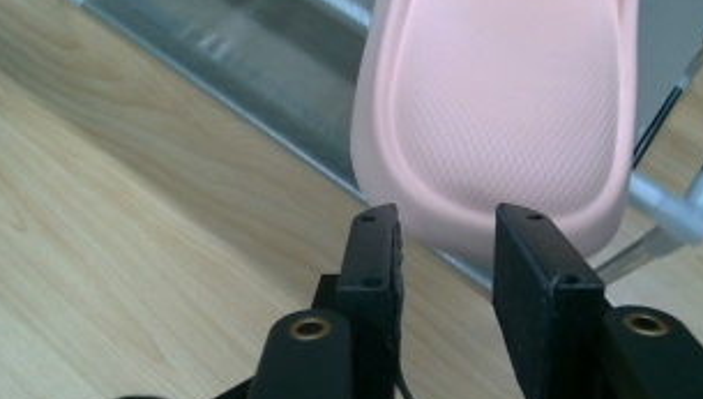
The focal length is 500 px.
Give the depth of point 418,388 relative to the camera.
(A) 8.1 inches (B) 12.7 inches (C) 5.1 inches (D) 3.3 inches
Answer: B
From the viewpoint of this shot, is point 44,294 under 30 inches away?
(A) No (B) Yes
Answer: B
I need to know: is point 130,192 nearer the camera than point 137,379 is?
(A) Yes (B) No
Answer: B
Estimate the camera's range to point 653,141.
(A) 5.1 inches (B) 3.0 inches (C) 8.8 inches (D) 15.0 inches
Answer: D
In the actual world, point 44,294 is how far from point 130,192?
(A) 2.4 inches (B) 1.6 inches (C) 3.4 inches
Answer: C
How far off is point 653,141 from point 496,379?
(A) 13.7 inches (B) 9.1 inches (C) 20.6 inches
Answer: B
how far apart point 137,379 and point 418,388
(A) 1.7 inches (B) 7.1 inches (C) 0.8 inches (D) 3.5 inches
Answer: B
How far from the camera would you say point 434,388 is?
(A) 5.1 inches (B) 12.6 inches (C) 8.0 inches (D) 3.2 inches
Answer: B
